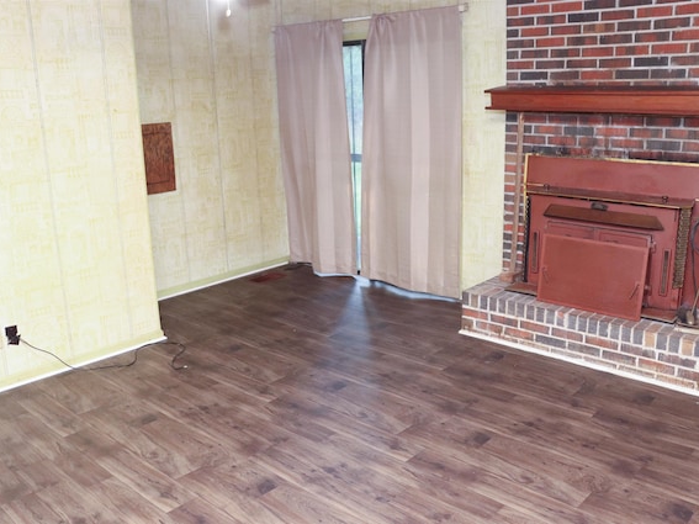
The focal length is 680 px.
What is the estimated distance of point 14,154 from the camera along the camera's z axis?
356 centimetres

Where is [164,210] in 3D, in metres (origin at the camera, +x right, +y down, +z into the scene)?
(-1.38, -0.39, 5.10)

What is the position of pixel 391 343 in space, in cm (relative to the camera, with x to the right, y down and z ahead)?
(26, 49, 413)

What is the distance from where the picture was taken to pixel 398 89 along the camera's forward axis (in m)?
4.74

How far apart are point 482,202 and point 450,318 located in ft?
2.66

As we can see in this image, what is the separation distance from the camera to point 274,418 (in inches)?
129

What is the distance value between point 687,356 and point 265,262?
351 cm

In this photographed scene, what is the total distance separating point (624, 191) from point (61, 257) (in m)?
3.17

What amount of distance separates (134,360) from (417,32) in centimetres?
277

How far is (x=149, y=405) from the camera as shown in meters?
3.48

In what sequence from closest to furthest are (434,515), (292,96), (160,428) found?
(434,515) → (160,428) → (292,96)

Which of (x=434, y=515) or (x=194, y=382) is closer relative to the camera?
(x=434, y=515)

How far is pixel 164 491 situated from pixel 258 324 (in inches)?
73.1

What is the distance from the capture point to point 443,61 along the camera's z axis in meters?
4.47

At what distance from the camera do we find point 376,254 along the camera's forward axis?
5.21 meters

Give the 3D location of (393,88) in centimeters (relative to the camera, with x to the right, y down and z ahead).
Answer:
(31, -122, 476)

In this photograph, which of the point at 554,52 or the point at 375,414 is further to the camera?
the point at 554,52

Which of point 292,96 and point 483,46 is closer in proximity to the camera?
point 483,46

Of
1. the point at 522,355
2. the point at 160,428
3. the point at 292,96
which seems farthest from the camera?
the point at 292,96

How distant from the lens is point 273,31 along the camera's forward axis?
18.1ft

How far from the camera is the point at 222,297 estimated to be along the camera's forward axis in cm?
511

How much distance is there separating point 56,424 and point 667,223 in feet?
10.6

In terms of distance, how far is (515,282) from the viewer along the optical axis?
4257 mm
